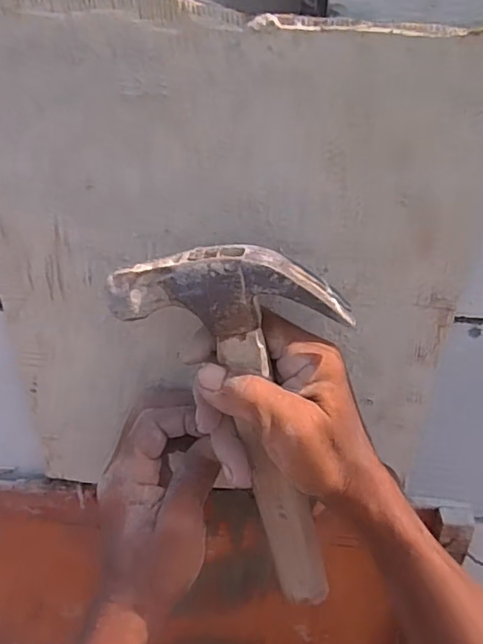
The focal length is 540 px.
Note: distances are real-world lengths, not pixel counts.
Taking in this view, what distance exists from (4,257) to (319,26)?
23.5 centimetres

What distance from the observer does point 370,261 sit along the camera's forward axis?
12.91 inches

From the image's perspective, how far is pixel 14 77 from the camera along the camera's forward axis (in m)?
0.289

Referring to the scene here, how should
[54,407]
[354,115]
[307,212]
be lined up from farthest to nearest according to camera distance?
[54,407] > [307,212] > [354,115]

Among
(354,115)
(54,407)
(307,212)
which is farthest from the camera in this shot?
(54,407)

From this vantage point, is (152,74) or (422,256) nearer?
(152,74)

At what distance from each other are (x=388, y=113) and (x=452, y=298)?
0.401ft

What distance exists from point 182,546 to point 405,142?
0.904ft

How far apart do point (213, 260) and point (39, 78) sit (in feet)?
0.435

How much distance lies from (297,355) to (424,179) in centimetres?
12.2

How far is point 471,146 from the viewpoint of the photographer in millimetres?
281

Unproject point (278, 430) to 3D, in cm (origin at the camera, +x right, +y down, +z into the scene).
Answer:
(2.0, 5.9, 29.4)

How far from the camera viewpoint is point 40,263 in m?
0.351

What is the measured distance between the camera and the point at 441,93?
26.9 centimetres

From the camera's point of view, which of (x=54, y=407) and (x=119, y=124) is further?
(x=54, y=407)

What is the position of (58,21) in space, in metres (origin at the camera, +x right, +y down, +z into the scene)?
(-0.091, -0.151, 0.272)

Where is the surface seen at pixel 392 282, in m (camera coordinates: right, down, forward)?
(0.096, -0.025, 0.335)

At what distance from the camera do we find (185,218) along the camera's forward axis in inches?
12.74

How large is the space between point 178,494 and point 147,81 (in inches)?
9.87

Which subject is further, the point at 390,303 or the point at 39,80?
the point at 390,303

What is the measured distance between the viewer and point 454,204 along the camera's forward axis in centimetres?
30.0

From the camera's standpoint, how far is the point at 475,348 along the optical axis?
1.184 feet

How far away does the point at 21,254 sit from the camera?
350 millimetres
